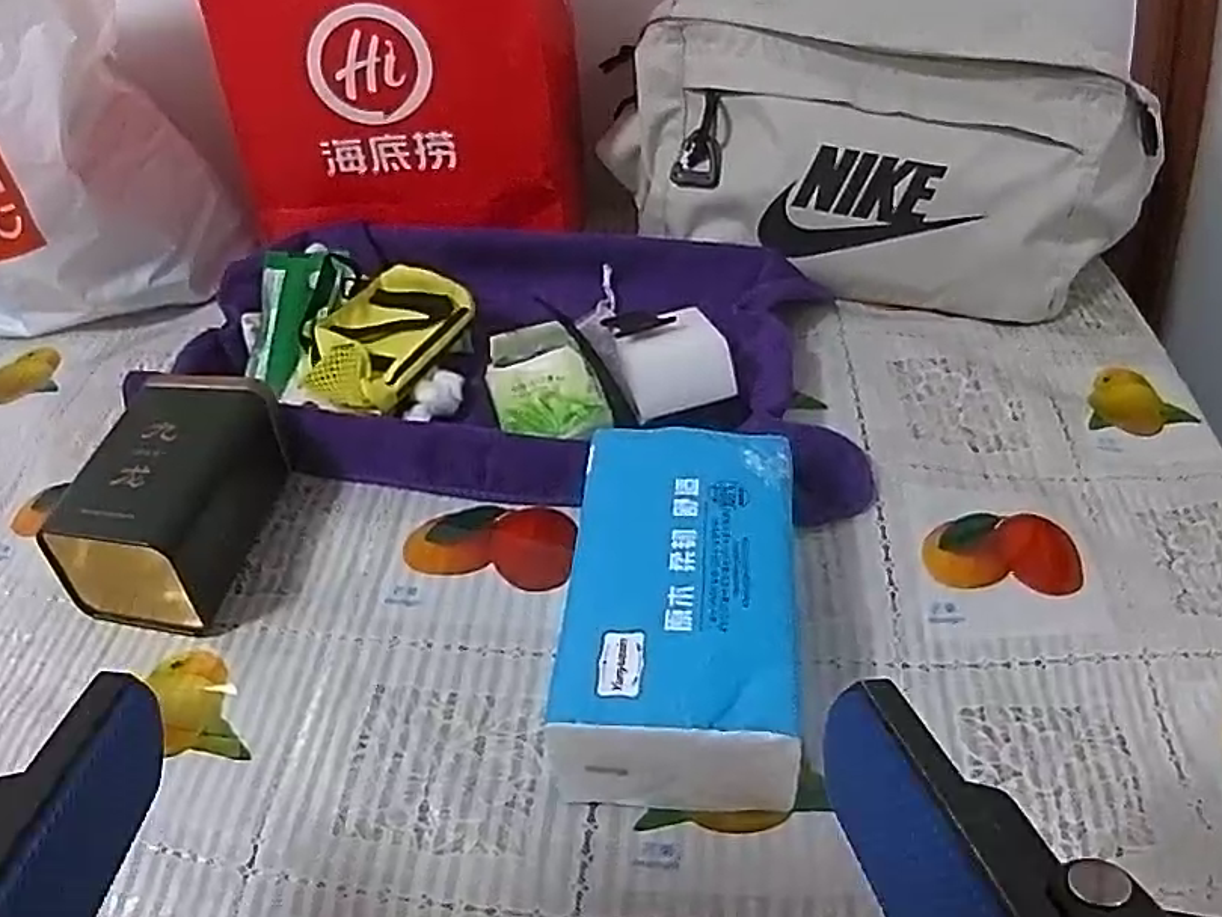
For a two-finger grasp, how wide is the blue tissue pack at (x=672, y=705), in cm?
The span of the blue tissue pack at (x=672, y=705) from edge to edge is 8 cm.
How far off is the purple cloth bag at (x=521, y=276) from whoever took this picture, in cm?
The camera is separated from the purple cloth bag at (x=521, y=276) by 61 cm.
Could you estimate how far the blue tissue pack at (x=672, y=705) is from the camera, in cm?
The depth of the blue tissue pack at (x=672, y=705) is 30 cm.
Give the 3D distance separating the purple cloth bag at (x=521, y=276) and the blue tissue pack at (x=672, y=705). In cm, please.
The estimated distance from the blue tissue pack at (x=672, y=705) to the purple cloth bag at (x=521, y=276) is 38 cm.
